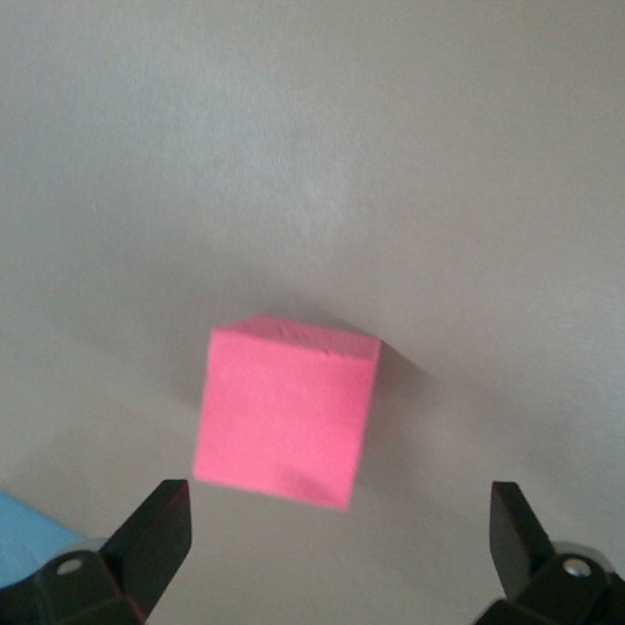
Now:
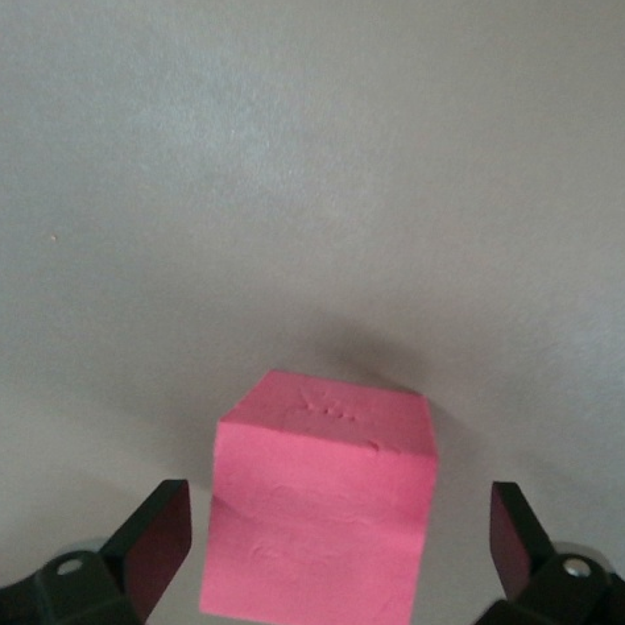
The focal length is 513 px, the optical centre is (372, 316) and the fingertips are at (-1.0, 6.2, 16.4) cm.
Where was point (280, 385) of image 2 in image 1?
[264, 321]
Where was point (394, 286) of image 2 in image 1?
[358, 251]
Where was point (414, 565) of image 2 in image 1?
[353, 439]
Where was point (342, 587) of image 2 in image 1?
[298, 454]
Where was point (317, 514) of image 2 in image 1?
[282, 399]
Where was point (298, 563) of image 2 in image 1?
[266, 435]
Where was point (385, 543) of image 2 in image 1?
[332, 422]
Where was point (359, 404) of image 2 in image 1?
[324, 336]
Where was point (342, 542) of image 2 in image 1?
[299, 421]
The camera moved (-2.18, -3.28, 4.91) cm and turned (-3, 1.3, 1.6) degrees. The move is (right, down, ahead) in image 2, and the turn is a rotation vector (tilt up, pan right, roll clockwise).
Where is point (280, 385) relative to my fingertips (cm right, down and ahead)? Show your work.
Same point in image 1: (264, 321)
Lens distortion: small
With the camera's turn undone = (264, 321) rotated by (3, -1.3, -1.6) degrees = (252, 297)
Parallax in y = 297 − 385 = -88 px
Pixels from centre = 297 − 316 = -19 px
Depth = (focal length × move down − pixels from centre × move ahead) ÷ parallax = (513 × (-3.28) − (-19) × 4.91) ÷ (-88) = (-1682.64 − (-93.29)) ÷ (-88) = -1589.35 ÷ (-88) = 18.1 cm
Right of the camera = (x − centre x) × depth ÷ focal length = (280 − 372) × 18.1 ÷ 513 = -3.2 cm
Down from the camera = (y − centre y) × depth ÷ focal length = (385 − 316) × 18.1 ÷ 513 = 2.4 cm
From the fingertips = (right, down, depth) − fingertips = (-3.2, 2.4, 18.1) − (-1.0, 6.2, 16.4) = (-2.2, -3.8, 1.7) cm
Between the fingers? no
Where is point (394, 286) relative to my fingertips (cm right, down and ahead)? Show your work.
Same point in image 1: (358, 251)
Lens distortion: small
With the camera's turn undone = (358, 251) rotated by (3, -1.3, -1.6) degrees = (344, 224)
Parallax in y = 224 − 286 = -62 px
Pixels from centre = 224 − 316 = -92 px
Depth = (focal length × move down − pixels from centre × move ahead) ÷ parallax = (513 × (-3.28) − (-92) × 4.91) ÷ (-62) = (-1682.64 − (-451.72)) ÷ (-62) = -1230.92 ÷ (-62) = 19.9 cm
Right of the camera = (x − centre x) × depth ÷ focal length = (394 − 372) × 19.9 ÷ 513 = 0.9 cm
Down from the camera = (y − centre y) × depth ÷ focal length = (286 − 316) × 19.9 ÷ 513 = -1.2 cm
From the fingertips = (right, down, depth) − fingertips = (0.9, -1.2, 19.9) − (-1.0, 6.2, 16.4) = (1.9, -7.4, 3.5) cm
Between the fingers? no
